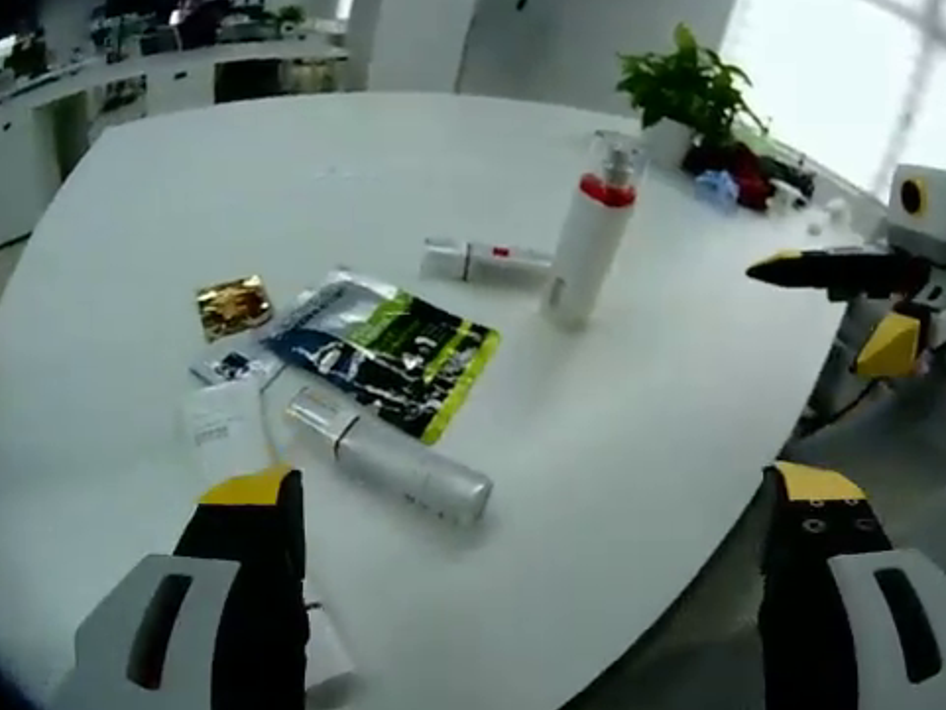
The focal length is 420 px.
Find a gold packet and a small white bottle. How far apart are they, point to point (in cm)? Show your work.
Gold packet: pixel (233, 307), depth ≈ 27.6 cm
Small white bottle: pixel (604, 199), depth ≈ 29.3 cm
Difference in the image plane ≈ 30.2 cm
Depth difference = 29.3 - 27.6 = 1.7 cm
Total distance = √(difference in the image plane² + depth difference²) = √(30.2² + 1.7²) = 30.2 cm
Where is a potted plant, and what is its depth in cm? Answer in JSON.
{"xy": [687, 95], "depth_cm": 84.5}
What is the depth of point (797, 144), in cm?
177.2
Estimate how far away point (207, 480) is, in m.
0.167
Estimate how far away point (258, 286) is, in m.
0.305
